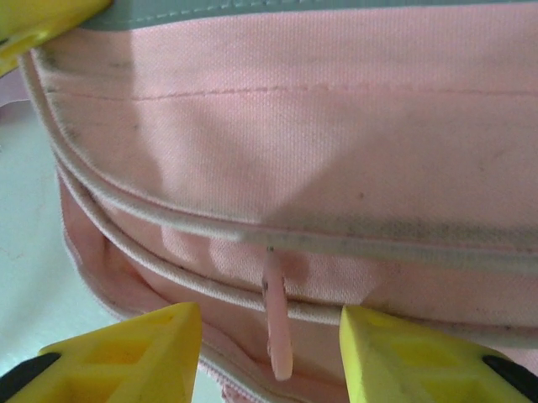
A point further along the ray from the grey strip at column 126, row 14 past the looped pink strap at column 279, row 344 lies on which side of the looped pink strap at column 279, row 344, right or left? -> Right
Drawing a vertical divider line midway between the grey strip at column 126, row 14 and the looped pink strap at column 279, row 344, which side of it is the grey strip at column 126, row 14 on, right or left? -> Left
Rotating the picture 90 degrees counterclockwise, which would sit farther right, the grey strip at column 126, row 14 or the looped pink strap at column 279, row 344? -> The looped pink strap
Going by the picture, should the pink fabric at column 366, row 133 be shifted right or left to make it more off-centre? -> Right
